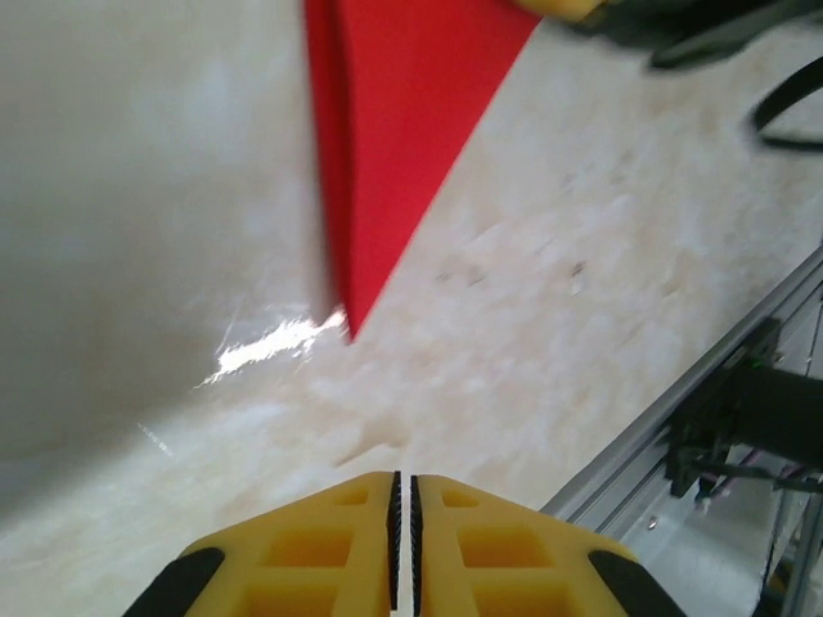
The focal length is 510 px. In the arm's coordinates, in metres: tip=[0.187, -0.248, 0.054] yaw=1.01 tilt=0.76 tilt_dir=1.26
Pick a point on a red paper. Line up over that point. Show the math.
Red paper: pixel (406, 71)
Going straight down, the gripper lands at: (281, 411)
Offset right in the picture ≈ 0.038 m
Offset up in the picture ≈ 0.082 m
Picture right, in the arm's axes = (cos(yaw), sin(yaw)) = (cos(1.01), sin(1.01)) = (0.532, 0.847)
Picture up, in the arm's axes = (-sin(yaw), cos(yaw)) = (-0.847, 0.532)
Move = offset right × picture right + offset up × picture up = 0.038 × (0.532, 0.847) + 0.082 × (-0.847, 0.532) = (-0.049, 0.076) m
Target = tip + move = (0.187, -0.248) + (-0.049, 0.076) = (0.138, -0.172) m
Distance to move = √((-0.049)² + 0.076²) = 0.090 m
Lined up already (within 0.02 m)? 0.090 ≥ 0.02, so no
